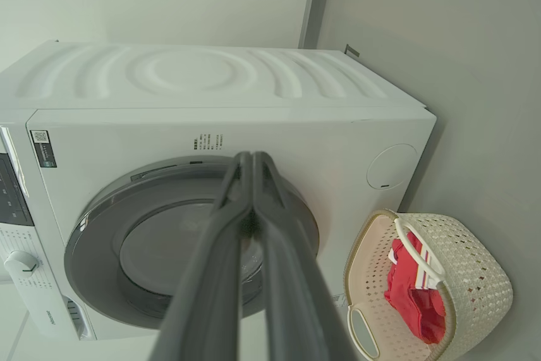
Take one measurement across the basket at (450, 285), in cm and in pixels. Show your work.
Real size ≈ 28.4 cm
Opposite edges: (345, 285), (510, 285)
Size in the image = 510 - 345 = 165 px
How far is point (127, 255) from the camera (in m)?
0.576
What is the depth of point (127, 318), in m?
0.616
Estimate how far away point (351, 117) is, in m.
0.528
